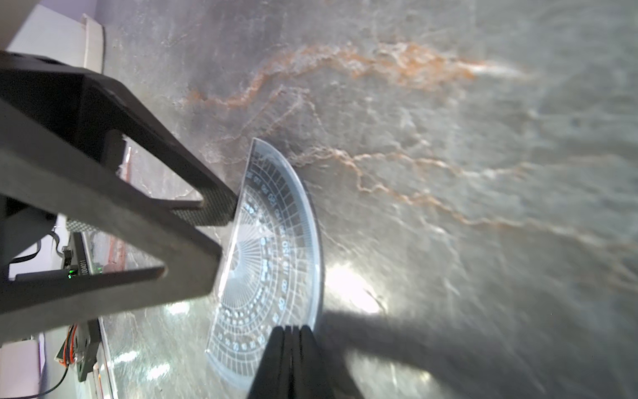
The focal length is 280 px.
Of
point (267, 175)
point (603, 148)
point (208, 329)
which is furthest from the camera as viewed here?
point (208, 329)

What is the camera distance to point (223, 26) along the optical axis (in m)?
0.150

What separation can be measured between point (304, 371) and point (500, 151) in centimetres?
7.0

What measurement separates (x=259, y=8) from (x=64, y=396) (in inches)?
21.50

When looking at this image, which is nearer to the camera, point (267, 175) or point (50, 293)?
point (50, 293)

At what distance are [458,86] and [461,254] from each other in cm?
4.0

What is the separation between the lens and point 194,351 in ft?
0.506

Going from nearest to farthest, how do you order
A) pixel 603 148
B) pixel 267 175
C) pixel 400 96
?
pixel 603 148 < pixel 400 96 < pixel 267 175

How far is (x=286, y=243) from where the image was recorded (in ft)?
0.365

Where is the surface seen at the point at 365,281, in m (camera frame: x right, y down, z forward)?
(0.014, 0.023, 0.091)

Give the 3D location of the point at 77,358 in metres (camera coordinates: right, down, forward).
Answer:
(-0.268, 0.164, 0.291)

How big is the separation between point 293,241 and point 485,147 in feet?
0.220

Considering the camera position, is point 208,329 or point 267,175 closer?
point 267,175

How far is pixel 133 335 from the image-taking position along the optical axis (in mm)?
218

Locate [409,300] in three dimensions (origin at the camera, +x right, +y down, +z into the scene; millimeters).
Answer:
(24, 26, 83)

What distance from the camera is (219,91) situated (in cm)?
15.0

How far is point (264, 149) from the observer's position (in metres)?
0.122

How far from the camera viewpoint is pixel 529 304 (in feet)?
0.222

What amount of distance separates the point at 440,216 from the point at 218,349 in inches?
4.75

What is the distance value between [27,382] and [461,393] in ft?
2.572

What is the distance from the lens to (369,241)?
9.1cm

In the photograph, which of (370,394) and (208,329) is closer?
(370,394)

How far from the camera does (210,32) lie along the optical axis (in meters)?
0.158
